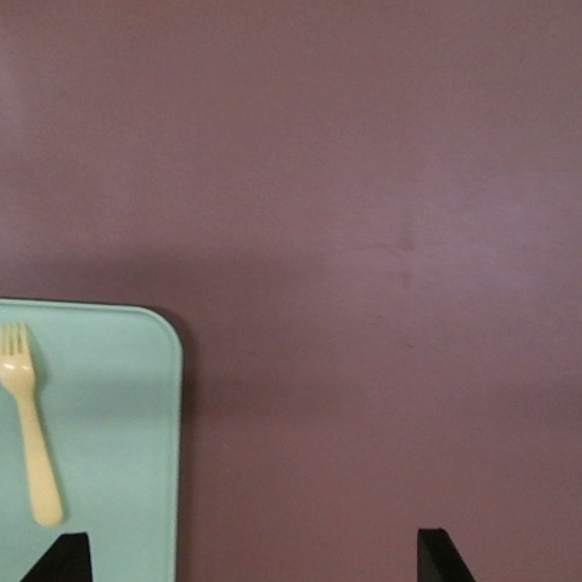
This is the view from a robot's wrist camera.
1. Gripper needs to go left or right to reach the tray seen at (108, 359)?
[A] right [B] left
B
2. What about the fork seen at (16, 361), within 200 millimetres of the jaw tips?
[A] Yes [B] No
B
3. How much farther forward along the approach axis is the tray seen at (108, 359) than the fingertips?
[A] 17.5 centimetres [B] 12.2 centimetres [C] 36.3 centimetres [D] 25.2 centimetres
D
